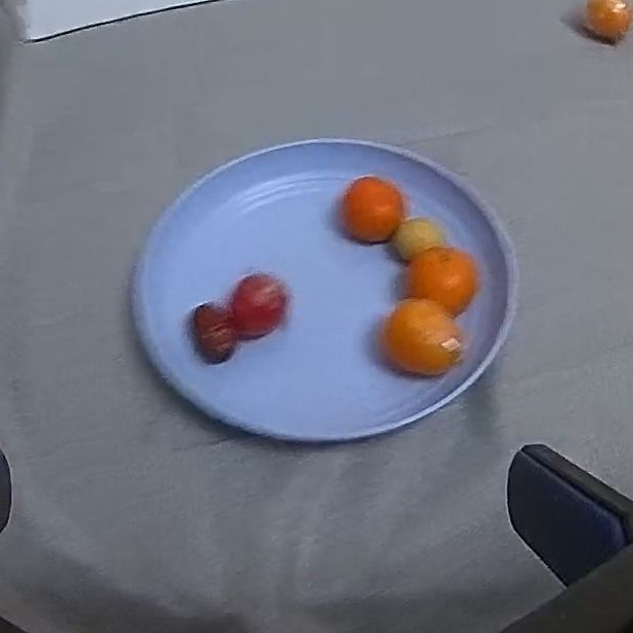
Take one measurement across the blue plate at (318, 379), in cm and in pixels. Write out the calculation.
Real size: about 20.0 cm
Edge pixels: (133, 290), (514, 290)
Apparent size = 514 - 133 = 381 px
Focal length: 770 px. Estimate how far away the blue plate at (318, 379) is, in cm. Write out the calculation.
Depth = focal length * real size / apparent size = 770 * 20.0 / 381 = 40.4 cm
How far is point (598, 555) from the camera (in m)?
0.100
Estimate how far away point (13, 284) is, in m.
0.450
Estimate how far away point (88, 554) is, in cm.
34.3
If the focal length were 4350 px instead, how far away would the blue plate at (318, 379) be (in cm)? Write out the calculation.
Depth = focal length * real size / apparent size = 4350 * 20.0 / 381 = 228.3 cm
